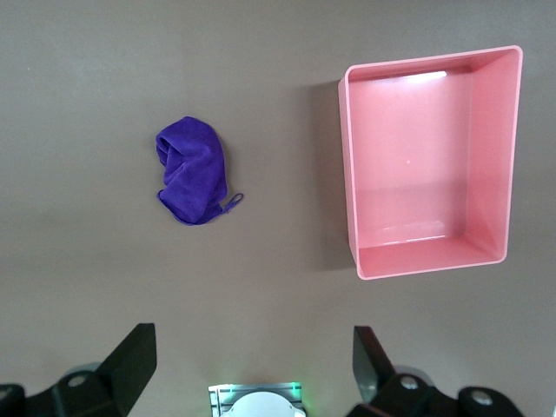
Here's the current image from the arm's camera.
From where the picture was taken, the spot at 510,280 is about 65.6 centimetres away.
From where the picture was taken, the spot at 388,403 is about 9.4 centimetres away.
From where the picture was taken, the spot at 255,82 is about 54.2 centimetres away.
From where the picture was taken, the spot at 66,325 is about 66.1 centimetres away.
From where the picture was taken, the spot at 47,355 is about 68.0 centimetres away.
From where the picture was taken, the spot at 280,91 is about 54.7 centimetres away.
